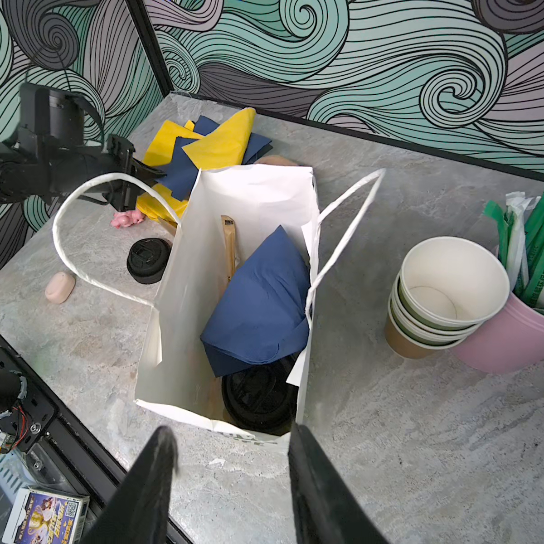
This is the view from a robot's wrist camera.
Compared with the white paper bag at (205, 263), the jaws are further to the right in the image.
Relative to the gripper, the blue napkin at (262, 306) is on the right.
